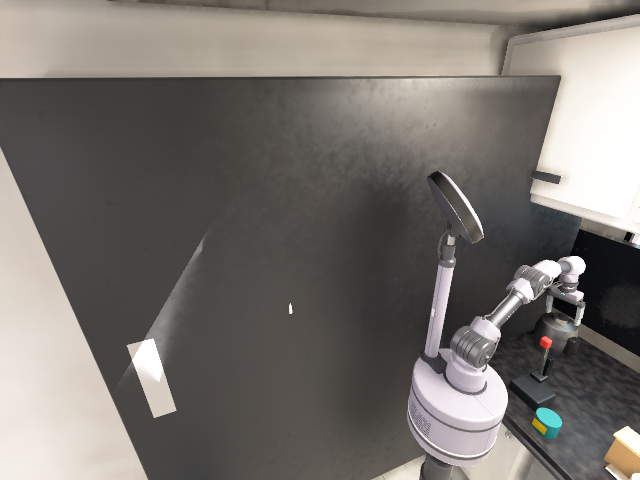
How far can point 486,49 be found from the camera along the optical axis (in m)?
1.540

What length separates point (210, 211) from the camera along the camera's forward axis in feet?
3.322

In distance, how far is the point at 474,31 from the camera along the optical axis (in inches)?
58.24

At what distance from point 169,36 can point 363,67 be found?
0.763 metres

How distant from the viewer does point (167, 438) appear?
1318mm

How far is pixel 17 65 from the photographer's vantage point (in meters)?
0.969

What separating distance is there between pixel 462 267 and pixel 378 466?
148.1cm

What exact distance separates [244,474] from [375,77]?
191.3cm

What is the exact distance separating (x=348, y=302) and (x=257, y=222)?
571mm

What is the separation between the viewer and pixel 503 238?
161.0 centimetres

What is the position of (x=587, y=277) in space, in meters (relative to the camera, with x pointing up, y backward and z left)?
(-0.241, -2.005, -1.717)

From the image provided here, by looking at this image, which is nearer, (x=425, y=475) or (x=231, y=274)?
(x=231, y=274)

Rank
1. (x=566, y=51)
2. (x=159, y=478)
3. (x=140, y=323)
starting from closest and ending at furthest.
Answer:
1. (x=140, y=323)
2. (x=566, y=51)
3. (x=159, y=478)

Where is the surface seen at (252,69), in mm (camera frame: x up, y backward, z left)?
(658, -1206, 261)

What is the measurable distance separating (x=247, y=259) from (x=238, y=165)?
337 mm

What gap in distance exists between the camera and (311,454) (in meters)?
1.739

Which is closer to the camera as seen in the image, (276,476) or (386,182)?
(386,182)

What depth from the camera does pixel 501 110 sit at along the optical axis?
1282 millimetres

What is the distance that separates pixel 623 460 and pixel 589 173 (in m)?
1.192

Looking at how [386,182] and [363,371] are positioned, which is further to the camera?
[363,371]

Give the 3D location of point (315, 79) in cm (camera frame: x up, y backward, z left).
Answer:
(49.9, -97.2, 1.4)

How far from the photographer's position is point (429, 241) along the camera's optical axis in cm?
142.5

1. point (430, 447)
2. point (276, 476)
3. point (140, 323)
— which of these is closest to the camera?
point (140, 323)
